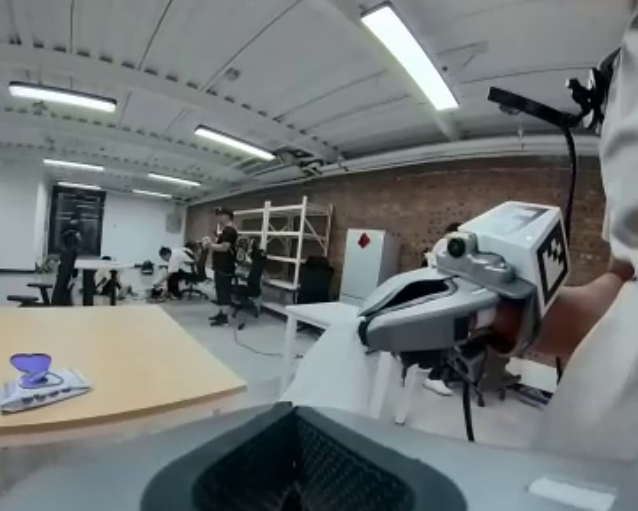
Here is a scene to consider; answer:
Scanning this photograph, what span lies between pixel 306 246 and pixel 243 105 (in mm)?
2612

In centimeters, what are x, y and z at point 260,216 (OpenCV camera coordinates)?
(-118.6, -81.2, 535.6)

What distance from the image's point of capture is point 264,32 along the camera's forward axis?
1.883 metres

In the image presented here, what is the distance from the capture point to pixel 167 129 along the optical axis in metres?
3.858

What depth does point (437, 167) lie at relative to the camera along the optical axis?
3450 millimetres

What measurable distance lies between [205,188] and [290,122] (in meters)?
3.153

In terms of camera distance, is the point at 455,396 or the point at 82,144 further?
the point at 82,144

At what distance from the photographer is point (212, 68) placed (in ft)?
7.725

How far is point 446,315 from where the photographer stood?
16.2cm

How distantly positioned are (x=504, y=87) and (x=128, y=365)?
3427 mm

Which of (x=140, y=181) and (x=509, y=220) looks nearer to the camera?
(x=509, y=220)

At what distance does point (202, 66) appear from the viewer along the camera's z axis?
230.3 centimetres

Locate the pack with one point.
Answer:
(41,381)

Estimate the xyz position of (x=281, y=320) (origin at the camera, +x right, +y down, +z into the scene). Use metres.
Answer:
(-0.630, 1.124, 4.433)

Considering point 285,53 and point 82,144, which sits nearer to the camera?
point 285,53

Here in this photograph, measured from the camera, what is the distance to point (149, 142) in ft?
13.263

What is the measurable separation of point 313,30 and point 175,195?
520.8 centimetres

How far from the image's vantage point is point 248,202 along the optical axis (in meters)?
6.008
